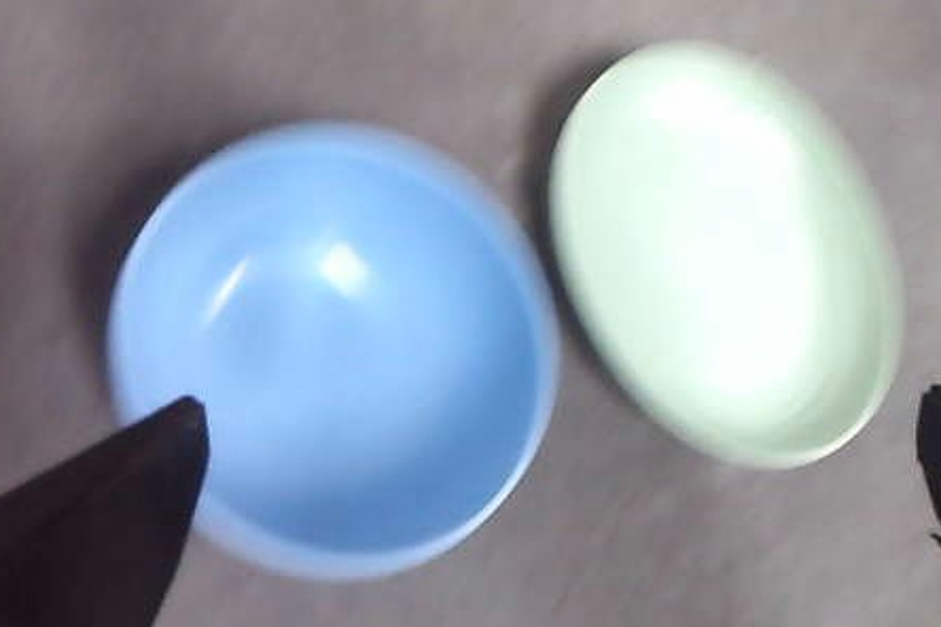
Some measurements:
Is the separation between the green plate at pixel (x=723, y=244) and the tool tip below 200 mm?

no

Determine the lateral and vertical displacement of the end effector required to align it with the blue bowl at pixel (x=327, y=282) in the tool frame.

left: 87 mm, then down: 82 mm

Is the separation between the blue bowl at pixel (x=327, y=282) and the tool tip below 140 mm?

no

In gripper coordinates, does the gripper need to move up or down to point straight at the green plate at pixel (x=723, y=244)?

down

